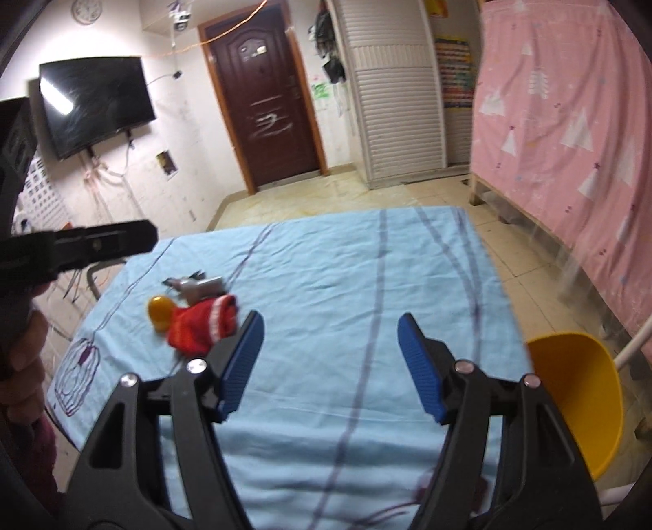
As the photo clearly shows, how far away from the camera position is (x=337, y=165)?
254.0 cm

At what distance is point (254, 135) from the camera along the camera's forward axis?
2268 millimetres

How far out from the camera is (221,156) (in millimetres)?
2289

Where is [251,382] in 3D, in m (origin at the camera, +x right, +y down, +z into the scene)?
(-0.060, 0.096, 0.168)

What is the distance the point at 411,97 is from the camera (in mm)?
1606

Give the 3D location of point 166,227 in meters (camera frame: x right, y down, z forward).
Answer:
(-1.099, -0.197, 1.418)

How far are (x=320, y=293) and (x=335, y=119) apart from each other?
2.420 meters

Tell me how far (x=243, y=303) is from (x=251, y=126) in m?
2.505

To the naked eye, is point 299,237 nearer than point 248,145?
Yes

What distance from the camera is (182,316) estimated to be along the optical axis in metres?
0.211

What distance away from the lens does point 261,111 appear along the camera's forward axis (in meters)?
2.149

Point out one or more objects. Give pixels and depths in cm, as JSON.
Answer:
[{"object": "grey scrap", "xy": [200, 285], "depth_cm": 24.1}, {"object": "table", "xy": [326, 261], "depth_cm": 26.4}]

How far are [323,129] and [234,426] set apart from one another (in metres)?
2.553

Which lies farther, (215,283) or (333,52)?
(333,52)

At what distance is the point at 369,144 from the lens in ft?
6.037

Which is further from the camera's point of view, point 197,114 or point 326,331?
point 197,114

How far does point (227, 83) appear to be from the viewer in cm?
189.6

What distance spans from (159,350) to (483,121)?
5.777 ft
